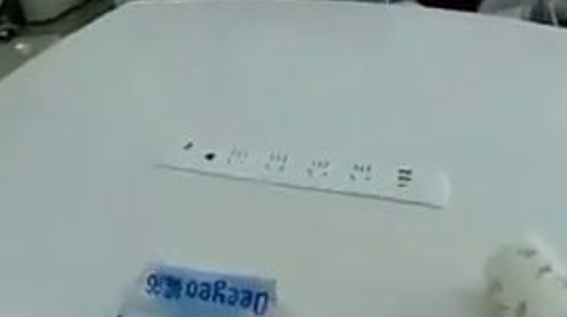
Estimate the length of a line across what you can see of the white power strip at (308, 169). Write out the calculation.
Physical size ≈ 30.0 cm
Edges: (173, 150), (447, 189)
Apparent size = √((447 - 173)² + (189 - 150)²) = 277 px
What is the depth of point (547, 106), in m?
0.529
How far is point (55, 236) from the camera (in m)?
0.394
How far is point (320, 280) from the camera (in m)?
0.338
